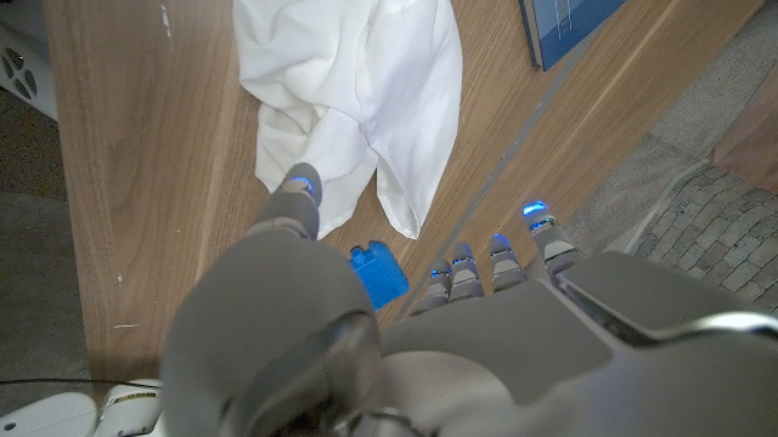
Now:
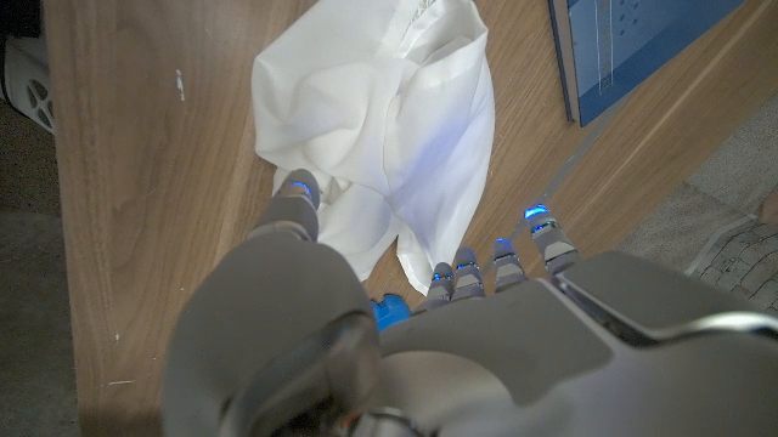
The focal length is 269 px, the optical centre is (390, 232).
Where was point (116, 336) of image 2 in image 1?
[118, 278]
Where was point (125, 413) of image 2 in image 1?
[131, 358]
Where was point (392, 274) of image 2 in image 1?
[375, 220]
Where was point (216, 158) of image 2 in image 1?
[204, 96]
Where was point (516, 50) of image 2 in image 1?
out of view
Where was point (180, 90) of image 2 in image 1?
[166, 26]
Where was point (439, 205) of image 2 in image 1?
[414, 145]
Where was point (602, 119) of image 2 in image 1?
[565, 66]
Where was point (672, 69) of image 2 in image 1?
[629, 16]
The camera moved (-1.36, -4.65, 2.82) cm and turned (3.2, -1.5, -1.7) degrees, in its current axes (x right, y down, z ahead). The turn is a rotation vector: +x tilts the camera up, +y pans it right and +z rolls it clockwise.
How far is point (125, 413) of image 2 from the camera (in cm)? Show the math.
Match in image 1: (131, 358)
Lens distortion: small, but non-square pixels can throw off triangulation
Depth ≈ 37.0 cm
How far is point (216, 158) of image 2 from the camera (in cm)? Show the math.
Match in image 1: (204, 96)
Lens distortion: small, but non-square pixels can throw off triangulation
Depth ≈ 22.4 cm
